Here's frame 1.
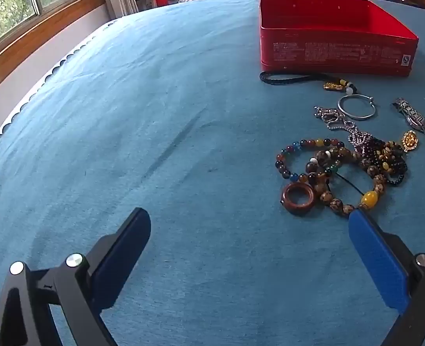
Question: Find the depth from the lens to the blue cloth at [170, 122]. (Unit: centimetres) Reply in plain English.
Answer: Maybe 28.9 centimeters.

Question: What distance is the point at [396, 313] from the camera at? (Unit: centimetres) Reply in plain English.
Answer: Depth: 11.1 centimeters.

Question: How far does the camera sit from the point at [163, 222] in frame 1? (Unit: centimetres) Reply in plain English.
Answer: Maybe 20.8 centimeters.

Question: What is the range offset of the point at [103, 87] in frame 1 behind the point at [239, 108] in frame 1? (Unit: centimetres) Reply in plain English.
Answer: Close to 11.1 centimeters.

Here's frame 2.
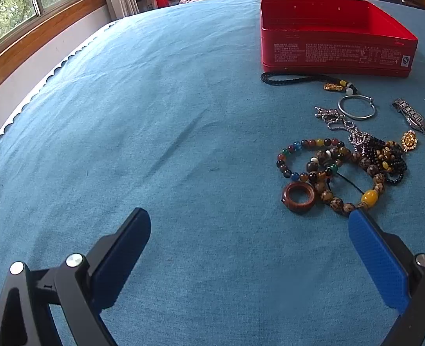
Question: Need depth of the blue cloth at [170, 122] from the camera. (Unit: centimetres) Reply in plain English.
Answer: Looks like 29.4 centimeters.

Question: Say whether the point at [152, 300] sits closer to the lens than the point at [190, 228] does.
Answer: yes

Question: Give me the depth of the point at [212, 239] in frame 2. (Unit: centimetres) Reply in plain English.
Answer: Maybe 19.2 centimeters.

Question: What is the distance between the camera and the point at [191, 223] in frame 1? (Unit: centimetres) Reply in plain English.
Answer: Depth: 20.3 centimeters.

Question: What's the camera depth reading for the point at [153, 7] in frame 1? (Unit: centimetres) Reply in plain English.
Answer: Its depth is about 194.8 centimeters.

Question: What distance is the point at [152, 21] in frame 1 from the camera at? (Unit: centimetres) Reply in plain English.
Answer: It's 62.5 centimeters away.

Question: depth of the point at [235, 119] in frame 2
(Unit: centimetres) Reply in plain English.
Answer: Somewhere near 27.5 centimeters.

